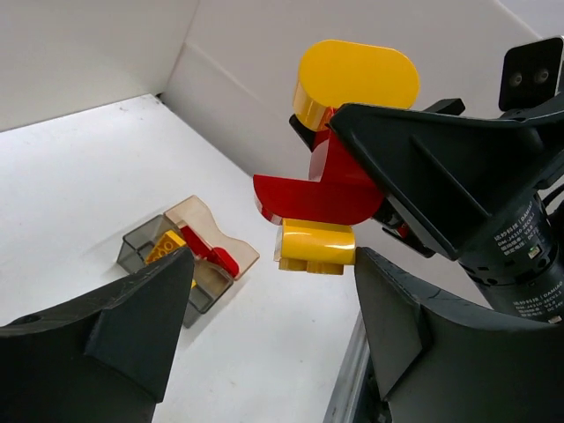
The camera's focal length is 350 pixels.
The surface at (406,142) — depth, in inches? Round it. 6 in.
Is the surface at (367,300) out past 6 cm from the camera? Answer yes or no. Yes.
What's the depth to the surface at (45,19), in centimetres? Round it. 49 cm.
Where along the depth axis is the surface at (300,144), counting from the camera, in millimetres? 804 mm.
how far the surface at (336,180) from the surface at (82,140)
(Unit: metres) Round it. 0.63 m.
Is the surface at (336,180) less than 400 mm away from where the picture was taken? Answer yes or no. Yes.
